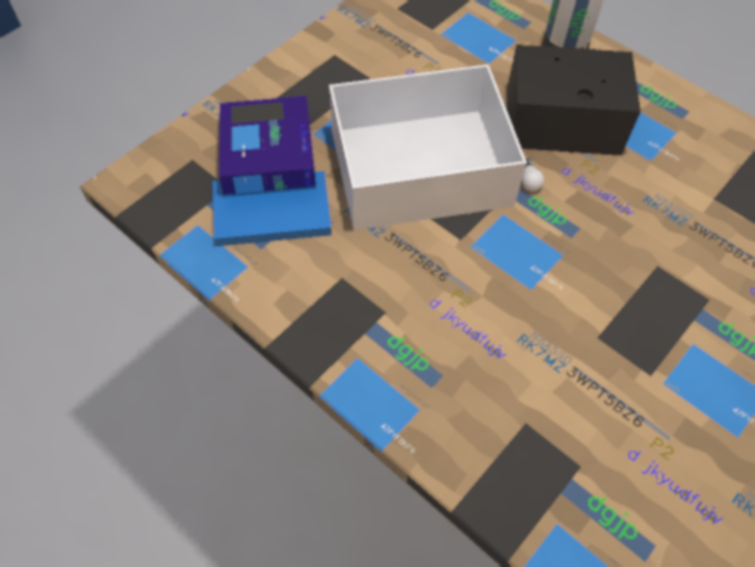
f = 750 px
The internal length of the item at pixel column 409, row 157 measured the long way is 6.4 in.
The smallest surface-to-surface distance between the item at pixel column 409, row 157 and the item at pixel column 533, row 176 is 0.5 in.
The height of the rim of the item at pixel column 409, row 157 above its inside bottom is 2.6 in.
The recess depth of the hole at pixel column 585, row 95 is 0.2 in.
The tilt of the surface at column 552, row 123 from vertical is 0°.
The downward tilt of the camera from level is 59°.
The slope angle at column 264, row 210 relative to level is 0°.
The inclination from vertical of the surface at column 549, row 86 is 90°.
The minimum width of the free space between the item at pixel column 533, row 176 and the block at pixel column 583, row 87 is 1.0 in.
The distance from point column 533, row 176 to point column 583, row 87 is 4.1 in.
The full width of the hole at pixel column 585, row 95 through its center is 0.6 in.
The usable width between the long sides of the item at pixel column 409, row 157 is 5.1 in.
